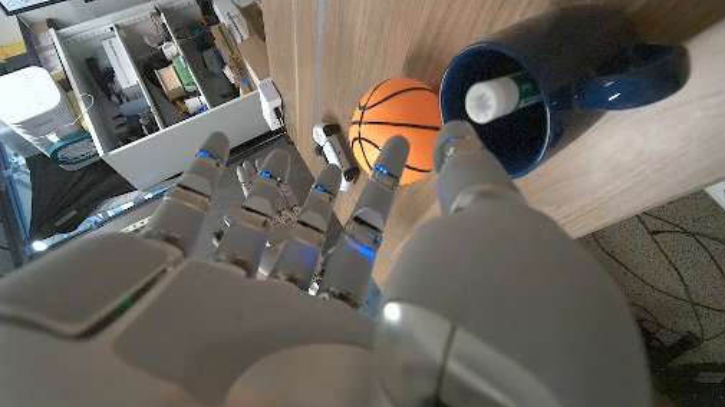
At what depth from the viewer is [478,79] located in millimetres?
244

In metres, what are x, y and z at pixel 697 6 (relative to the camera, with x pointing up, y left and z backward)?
(0.101, -0.184, -0.193)

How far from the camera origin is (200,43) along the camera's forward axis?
203.5 cm

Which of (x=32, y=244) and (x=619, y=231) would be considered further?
(x=32, y=244)

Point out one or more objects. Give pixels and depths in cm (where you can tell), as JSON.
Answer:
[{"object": "ball", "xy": [404, 119], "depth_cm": 33.6}, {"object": "marker", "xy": [491, 99]}]

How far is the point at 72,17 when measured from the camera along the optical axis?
1827 millimetres

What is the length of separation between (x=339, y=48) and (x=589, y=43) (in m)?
0.411

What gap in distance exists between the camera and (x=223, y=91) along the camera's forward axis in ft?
6.435

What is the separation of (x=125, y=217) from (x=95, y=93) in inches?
28.49

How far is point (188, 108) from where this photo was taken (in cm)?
190.0

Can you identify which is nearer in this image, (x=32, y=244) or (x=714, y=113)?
(x=714, y=113)

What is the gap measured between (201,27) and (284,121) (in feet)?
5.287

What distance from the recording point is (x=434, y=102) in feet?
1.157

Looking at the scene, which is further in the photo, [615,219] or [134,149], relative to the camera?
[134,149]

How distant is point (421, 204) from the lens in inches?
21.00

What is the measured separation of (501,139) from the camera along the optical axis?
0.250 meters

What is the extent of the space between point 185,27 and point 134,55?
38.2cm

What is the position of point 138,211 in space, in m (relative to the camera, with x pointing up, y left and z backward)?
(-0.047, 1.429, -1.918)
